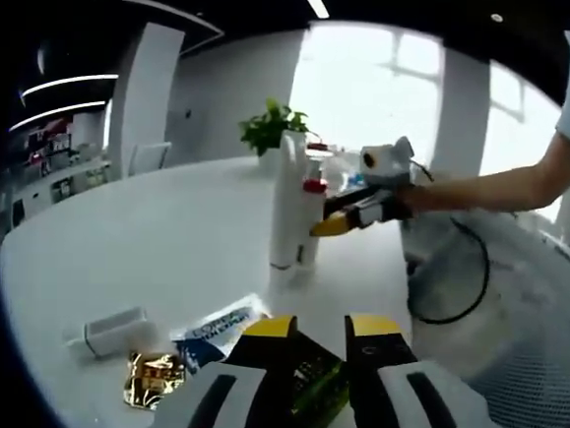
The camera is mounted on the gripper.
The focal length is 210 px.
Q1. How far is the point at [275, 303] from me, looking through this camera? Give it in cm. Format: JSON
A1. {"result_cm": 22.9}

Q2. Tell me the distance between the camera and the point at [199, 139]. Give it in cm. Format: JSON
A2. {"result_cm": 276.4}

Q3. What is the Euclidean distance between the point at [275, 303] and the point at [377, 330]? Give it in cm. Format: JSON
A3. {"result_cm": 16.6}

Q4. In this image, is the point at [335, 204] over 70 centimetres away from the camera? Format: JSON
A4. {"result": false}

